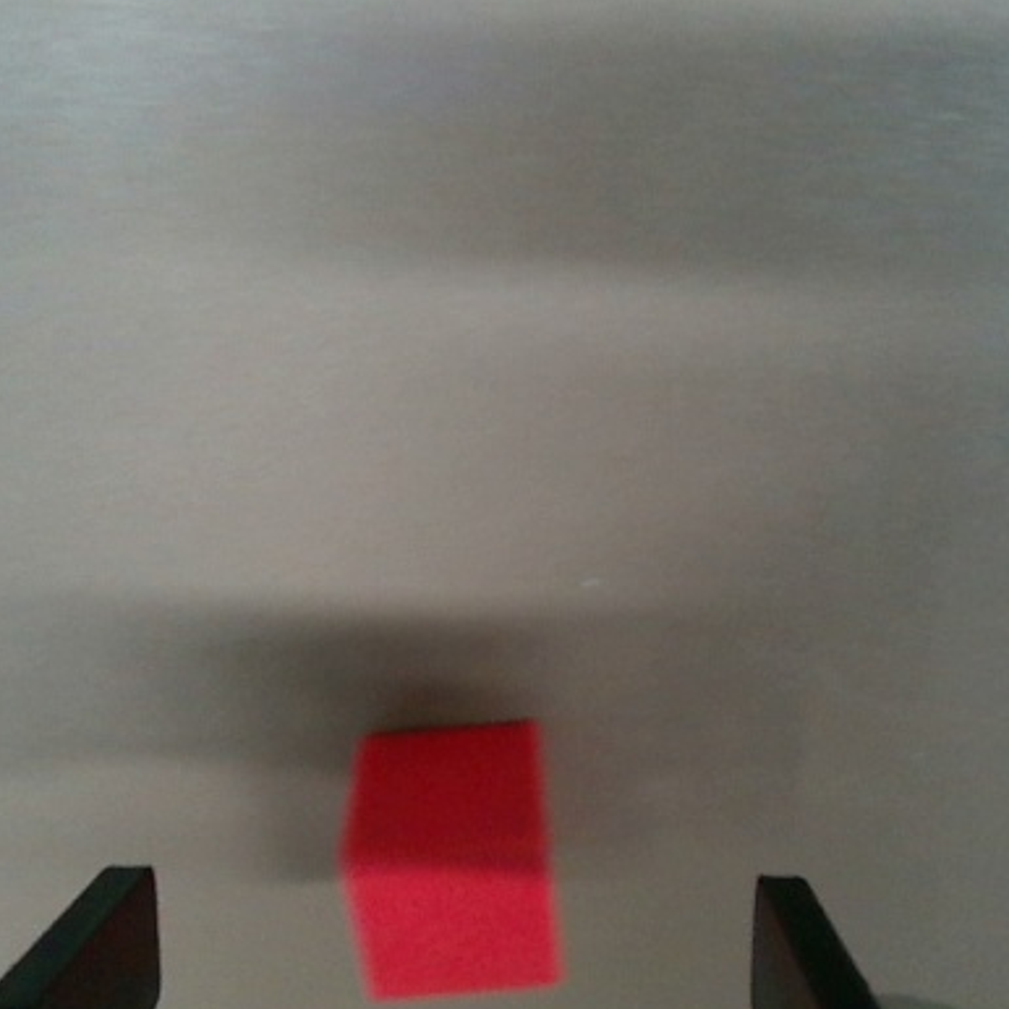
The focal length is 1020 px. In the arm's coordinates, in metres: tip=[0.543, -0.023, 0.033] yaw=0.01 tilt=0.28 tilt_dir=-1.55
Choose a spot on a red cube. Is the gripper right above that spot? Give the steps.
Red cube: pixel (450, 858)
Going straight down, the gripper lands at: (458, 921)
Offset right in the image ≈ -0.001 m
Offset up in the image ≈ 0.012 m
Image right, in the arm's axes = (cos(yaw), sin(yaw)) = (cos(0.01), sin(0.01)) = (1.000, 0.010)
Image up, in the arm's axes = (-sin(yaw), cos(yaw)) = (-0.010, 1.000)
Move = offset right × image right + offset up × image up = -0.001 × (1.000, 0.010) + 0.012 × (-0.010, 1.000) = (-0.001, 0.012) m
New position = tip + move = (0.543, -0.023) + (-0.001, 0.012) = (0.542, -0.011) m
Distance to move = √((-0.001)² + 0.012²) = 0.012 m
Lined up (within 0.02 m)? 0.012 < 0.02, so yes
